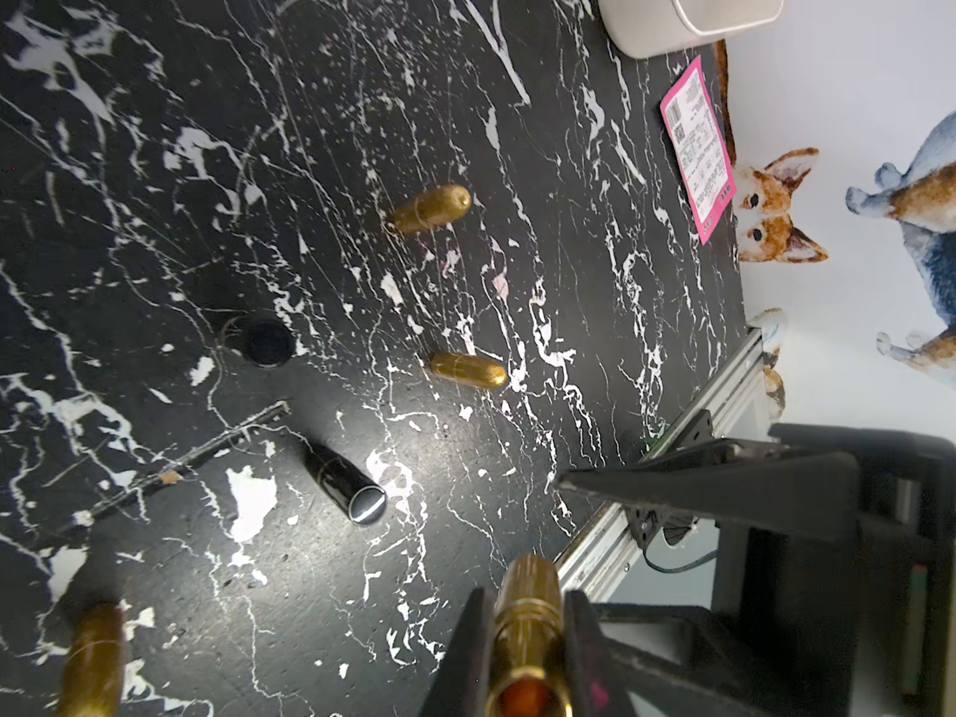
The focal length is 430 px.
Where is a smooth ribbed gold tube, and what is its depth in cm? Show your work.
Pixel: (93, 674)
Opposite edges: (65, 669), (123, 681)
Span in pixels = √((123 − 65)² + (681 − 669)²) = 59 px
Actual span ≈ 2.4 cm
Distance from the camera = focal length × actual span / span in pixels = 430 × 2.4 / 59 = 17.5 cm
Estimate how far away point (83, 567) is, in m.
0.199
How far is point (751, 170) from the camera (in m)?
0.603
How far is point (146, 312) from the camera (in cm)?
20.6
